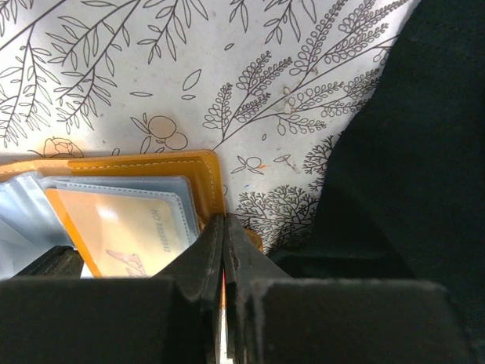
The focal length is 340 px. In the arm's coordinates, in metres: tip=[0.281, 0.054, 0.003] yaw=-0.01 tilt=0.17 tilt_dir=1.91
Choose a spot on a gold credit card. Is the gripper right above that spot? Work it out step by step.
Gold credit card: pixel (119, 226)
Where the gripper would land: (224, 215)
Offset right in the picture ≈ -0.041 m
Offset up in the picture ≈ 0.008 m, after correcting for the viewing angle (in raw pixels, the point is below the landing spot)
Picture right, in the arm's axes = (cos(yaw), sin(yaw)) = (cos(-0.01), sin(-0.01)) = (1.000, -0.010)
Picture up, in the arm's axes = (-sin(yaw), cos(yaw)) = (0.010, 1.000)
Move = offset right × picture right + offset up × picture up = -0.041 × (1.000, -0.010) + 0.008 × (0.010, 1.000) = (-0.041, 0.008) m
Target = tip + move = (0.281, 0.054) + (-0.041, 0.008) = (0.240, 0.062) m
Length of the move = √((-0.041)² + 0.008²) = 0.042 m
Lined up (within 0.02 m)? 0.042 ≥ 0.02, so no
